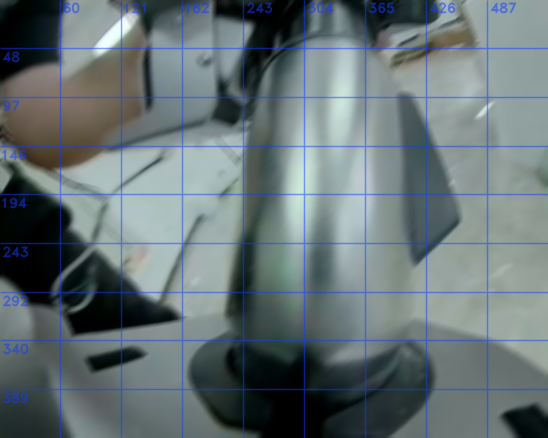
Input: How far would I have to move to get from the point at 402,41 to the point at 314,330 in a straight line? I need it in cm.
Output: 587.4
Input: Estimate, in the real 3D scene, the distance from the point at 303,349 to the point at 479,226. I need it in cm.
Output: 65.7
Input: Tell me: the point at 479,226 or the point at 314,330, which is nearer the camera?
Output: point at 314,330
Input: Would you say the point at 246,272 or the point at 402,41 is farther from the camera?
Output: point at 402,41
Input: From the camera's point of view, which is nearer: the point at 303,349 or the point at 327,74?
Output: point at 327,74
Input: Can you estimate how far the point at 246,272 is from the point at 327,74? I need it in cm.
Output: 13.1
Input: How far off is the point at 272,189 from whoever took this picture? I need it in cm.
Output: 10.8
